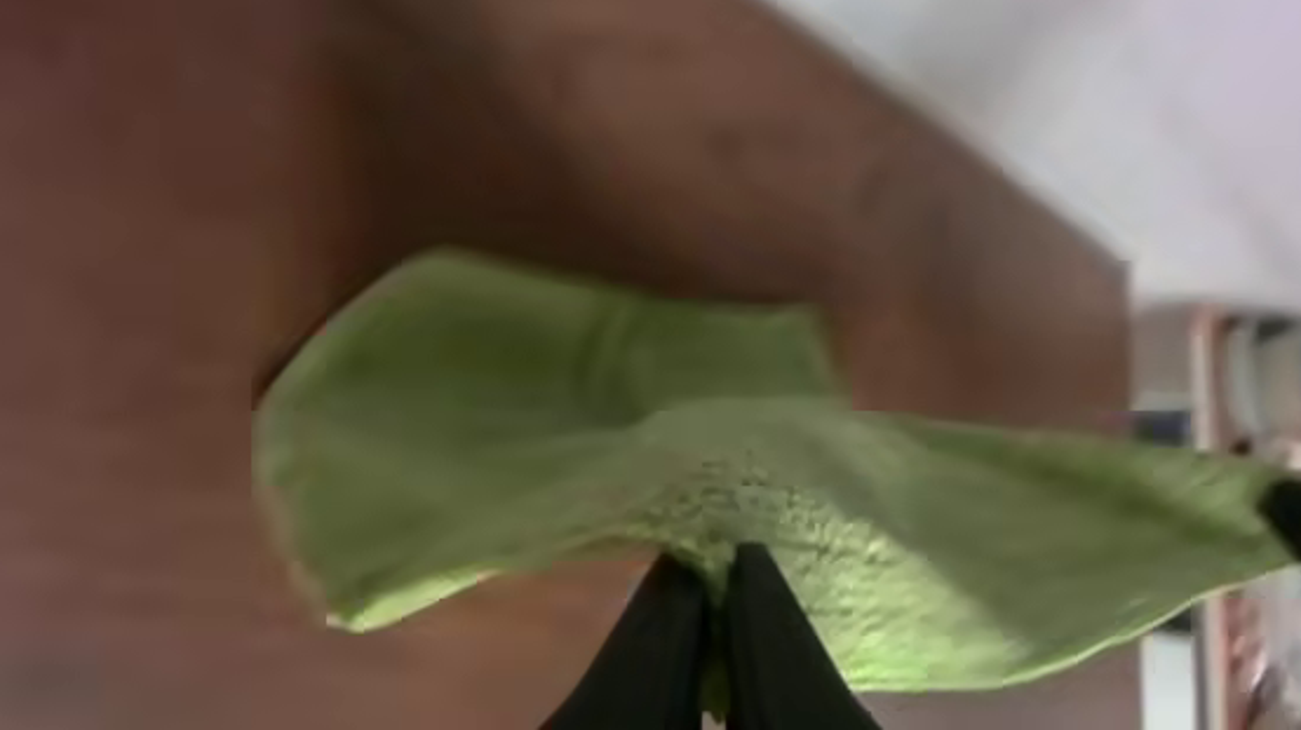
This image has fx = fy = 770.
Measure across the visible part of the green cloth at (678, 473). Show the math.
Physical span ≈ 33.1 cm
Edges: (258, 424), (1275, 543)
Apparent span = √((1275 − 258)² + (543 − 424)²) = 1024 px
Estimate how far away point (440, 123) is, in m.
0.304
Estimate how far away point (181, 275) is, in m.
0.237
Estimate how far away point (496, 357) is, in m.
0.307
